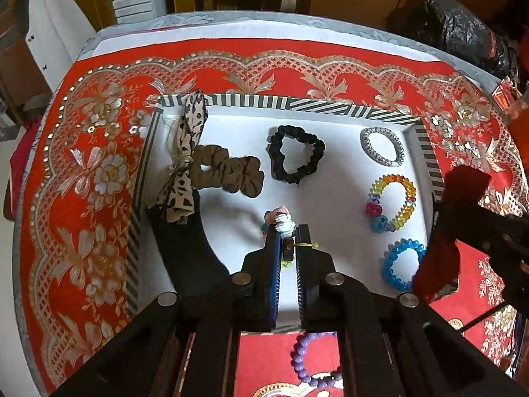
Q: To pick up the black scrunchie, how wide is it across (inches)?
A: Close to 2 inches.
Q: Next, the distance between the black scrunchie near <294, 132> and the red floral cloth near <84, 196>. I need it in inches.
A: I'd say 10 inches.
